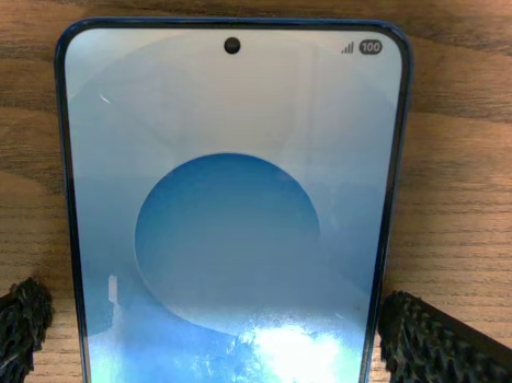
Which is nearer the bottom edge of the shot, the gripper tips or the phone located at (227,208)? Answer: the gripper tips
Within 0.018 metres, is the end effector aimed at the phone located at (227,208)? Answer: nope
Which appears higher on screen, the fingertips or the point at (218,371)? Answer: the fingertips
